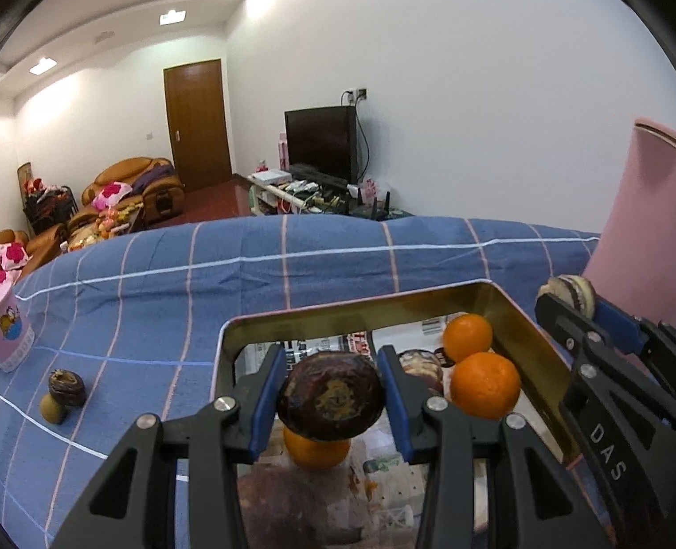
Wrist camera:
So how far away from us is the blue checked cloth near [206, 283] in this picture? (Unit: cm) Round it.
22 cm
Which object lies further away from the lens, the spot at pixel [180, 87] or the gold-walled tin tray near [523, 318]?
the spot at pixel [180, 87]
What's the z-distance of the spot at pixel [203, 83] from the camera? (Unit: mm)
2952 mm
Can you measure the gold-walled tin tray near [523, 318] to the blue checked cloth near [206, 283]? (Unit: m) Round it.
0.25 m
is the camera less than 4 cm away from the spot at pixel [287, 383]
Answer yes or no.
no
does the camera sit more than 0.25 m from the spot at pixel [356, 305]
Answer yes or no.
no
